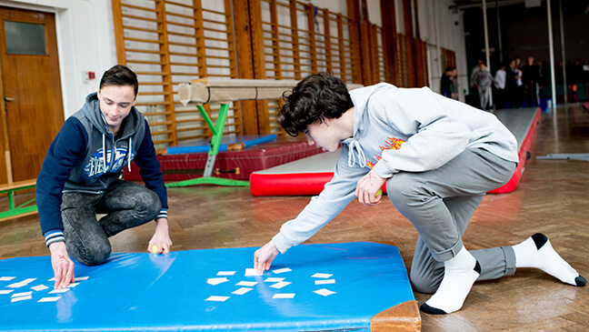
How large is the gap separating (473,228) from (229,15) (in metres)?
5.72

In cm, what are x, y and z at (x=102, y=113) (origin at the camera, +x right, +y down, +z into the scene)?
(-77, -21, 210)

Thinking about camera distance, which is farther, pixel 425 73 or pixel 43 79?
pixel 425 73

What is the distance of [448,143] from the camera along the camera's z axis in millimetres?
1451

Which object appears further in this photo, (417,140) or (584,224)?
(584,224)

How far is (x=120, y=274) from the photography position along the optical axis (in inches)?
77.3

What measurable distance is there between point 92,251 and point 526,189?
2.80 metres

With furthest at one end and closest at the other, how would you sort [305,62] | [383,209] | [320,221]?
1. [305,62]
2. [383,209]
3. [320,221]

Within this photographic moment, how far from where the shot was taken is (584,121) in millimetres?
8992

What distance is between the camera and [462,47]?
1747cm

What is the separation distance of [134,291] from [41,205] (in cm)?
47

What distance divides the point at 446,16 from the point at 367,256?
17.0m

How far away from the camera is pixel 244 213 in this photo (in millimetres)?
3465

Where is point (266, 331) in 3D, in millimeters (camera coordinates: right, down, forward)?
(-72, 432, 1376)

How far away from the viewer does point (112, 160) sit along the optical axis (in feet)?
7.32

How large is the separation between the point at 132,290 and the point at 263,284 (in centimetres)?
44

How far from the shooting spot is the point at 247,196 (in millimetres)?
4176

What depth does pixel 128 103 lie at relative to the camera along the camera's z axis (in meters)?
2.05

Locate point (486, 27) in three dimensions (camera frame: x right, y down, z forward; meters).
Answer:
(5.58, -4.01, 15.29)

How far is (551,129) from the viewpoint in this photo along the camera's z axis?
8109 mm

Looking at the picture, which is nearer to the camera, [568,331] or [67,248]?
[568,331]

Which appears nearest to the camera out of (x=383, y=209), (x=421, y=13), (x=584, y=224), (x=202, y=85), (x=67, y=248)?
(x=67, y=248)

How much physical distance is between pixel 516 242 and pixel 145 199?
1661 mm
